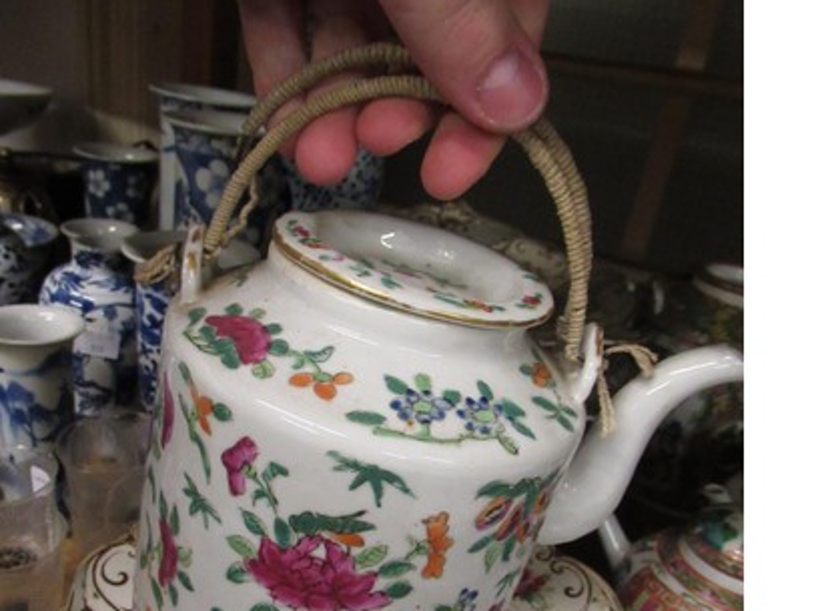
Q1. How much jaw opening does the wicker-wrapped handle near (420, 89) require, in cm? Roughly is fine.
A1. 9

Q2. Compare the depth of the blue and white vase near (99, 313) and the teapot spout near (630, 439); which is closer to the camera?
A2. teapot spout

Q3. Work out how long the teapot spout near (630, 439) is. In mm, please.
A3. 74

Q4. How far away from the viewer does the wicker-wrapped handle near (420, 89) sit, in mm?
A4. 277

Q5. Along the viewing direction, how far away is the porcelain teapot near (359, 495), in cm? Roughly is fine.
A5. 26

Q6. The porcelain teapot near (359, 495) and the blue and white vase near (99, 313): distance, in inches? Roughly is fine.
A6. 9

